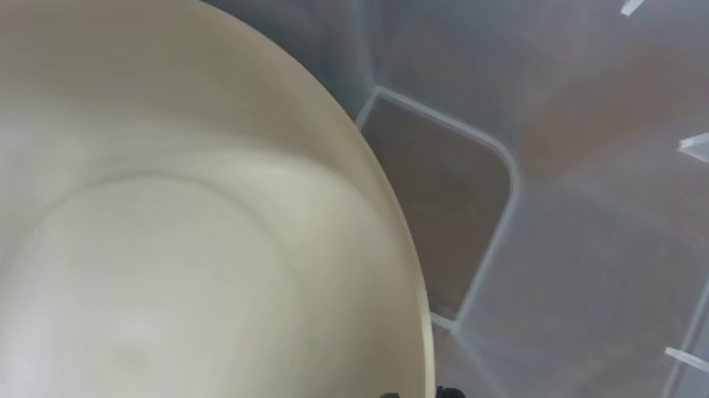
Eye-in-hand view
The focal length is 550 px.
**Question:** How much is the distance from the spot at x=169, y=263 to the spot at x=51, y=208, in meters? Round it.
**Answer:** Around 0.04 meters

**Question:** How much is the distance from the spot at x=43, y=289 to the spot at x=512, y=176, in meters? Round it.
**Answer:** Around 0.18 meters

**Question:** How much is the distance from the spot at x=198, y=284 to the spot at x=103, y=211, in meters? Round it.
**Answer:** Around 0.04 meters

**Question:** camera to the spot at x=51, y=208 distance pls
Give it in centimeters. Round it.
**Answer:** Around 19 centimeters

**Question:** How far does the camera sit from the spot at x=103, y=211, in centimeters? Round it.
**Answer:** Around 19 centimeters

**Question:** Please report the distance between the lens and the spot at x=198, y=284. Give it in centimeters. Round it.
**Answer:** Around 18 centimeters

